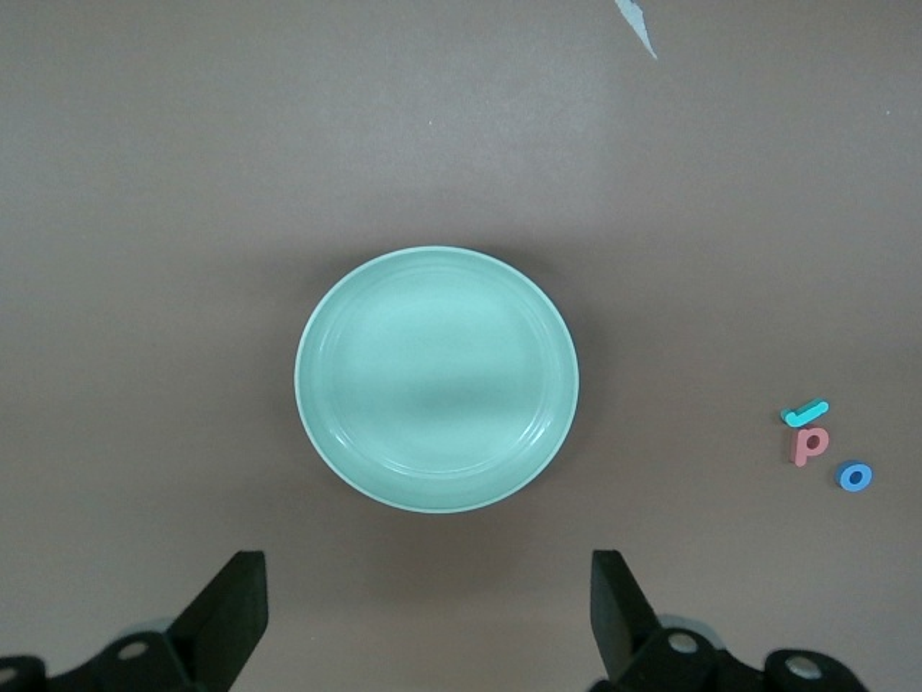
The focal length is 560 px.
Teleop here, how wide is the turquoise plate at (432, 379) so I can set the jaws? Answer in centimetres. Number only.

19.5

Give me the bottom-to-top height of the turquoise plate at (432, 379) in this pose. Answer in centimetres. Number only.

2.1

